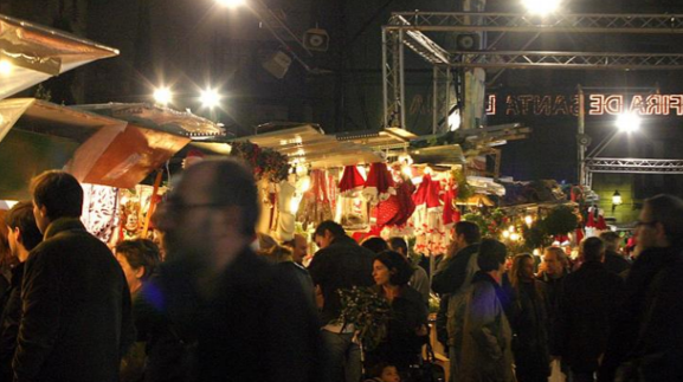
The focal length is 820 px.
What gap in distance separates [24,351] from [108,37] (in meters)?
18.7

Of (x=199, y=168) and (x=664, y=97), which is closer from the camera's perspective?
(x=199, y=168)

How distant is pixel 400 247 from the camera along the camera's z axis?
11.1 metres

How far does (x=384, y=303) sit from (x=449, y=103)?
12.7 meters

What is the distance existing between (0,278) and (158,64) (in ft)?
55.8

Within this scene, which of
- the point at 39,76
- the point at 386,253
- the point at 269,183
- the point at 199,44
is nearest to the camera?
the point at 39,76

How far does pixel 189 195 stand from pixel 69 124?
508 centimetres

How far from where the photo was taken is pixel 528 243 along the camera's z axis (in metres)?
18.8

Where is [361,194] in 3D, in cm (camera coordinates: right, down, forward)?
(29, 5, 1166)

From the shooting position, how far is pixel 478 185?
15.4 m

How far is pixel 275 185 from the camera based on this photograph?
10.1 metres

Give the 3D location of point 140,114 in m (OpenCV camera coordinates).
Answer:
(-2.12, -0.81, 8.62)

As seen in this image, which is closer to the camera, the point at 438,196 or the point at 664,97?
the point at 438,196

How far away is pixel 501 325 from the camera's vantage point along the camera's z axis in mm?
8070

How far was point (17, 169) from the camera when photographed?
7.23m

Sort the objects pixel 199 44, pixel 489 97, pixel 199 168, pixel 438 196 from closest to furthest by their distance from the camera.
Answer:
pixel 199 168
pixel 438 196
pixel 199 44
pixel 489 97

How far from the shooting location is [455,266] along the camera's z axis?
9.42m

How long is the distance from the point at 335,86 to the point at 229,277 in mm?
20396

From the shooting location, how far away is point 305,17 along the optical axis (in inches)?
889

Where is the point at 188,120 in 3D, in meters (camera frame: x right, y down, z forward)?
(-1.69, -0.79, 9.08)

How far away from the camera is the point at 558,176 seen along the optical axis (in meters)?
41.8

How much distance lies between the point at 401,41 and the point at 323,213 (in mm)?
4627

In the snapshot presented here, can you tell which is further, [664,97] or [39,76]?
[664,97]
